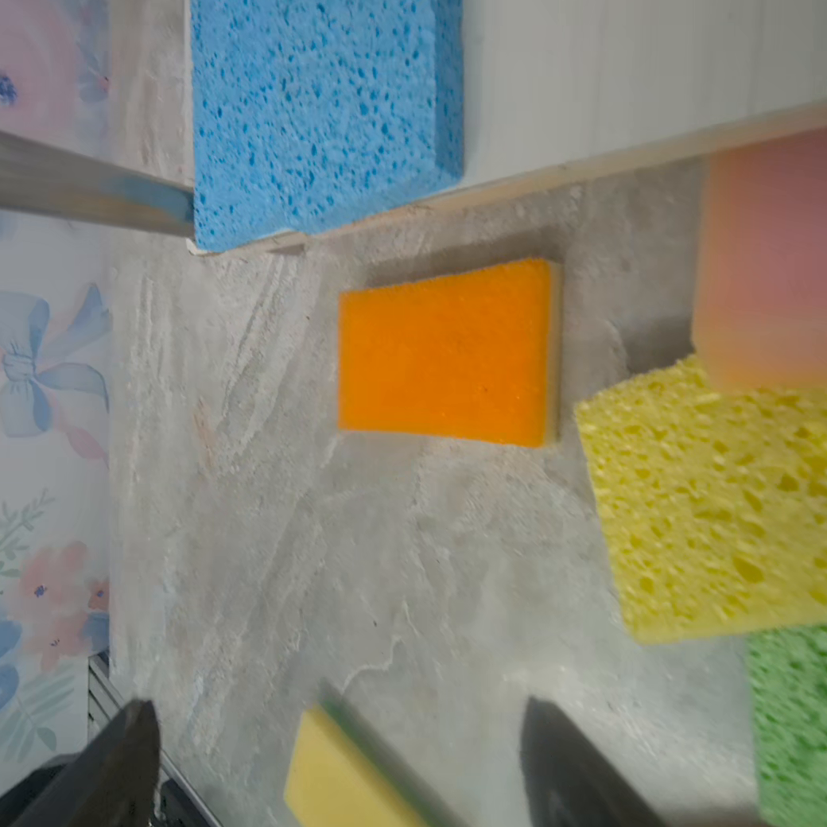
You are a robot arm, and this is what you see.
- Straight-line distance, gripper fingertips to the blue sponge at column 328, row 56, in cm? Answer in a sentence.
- The gap from the gripper tips to the blue sponge at column 328, row 56 is around 21 centimeters.
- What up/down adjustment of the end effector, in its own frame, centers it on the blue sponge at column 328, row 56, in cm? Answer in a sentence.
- The gripper's vertical error to the blue sponge at column 328, row 56, expressed in its own frame, is 11 centimeters up.
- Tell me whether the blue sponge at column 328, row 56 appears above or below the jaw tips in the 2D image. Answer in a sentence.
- In the 2D image, the blue sponge at column 328, row 56 is above the jaw tips.
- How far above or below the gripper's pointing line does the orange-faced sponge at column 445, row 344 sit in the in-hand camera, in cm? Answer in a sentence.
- In the wrist camera image, the vertical offset of the orange-faced sponge at column 445, row 344 from the gripper's pointing line is 1 centimeter up.
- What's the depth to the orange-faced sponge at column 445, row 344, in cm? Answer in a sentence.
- Seen from the camera, the orange-faced sponge at column 445, row 344 lies at a depth of 24 centimeters.
